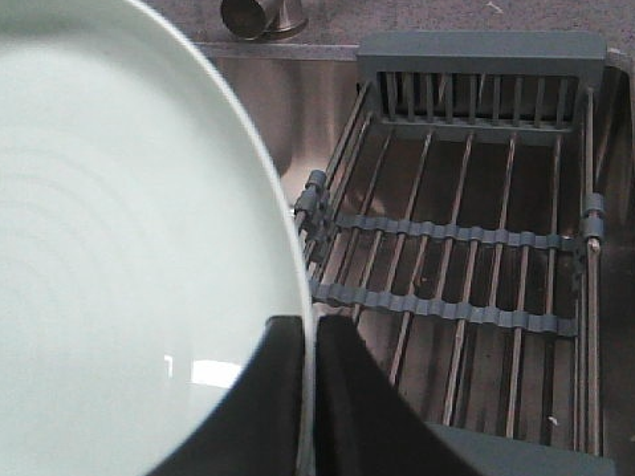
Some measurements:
plate in view: yes
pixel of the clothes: not found
drying rack (x, y): (472, 275)
farther one between pixel (334, 390) and pixel (288, 19): pixel (288, 19)
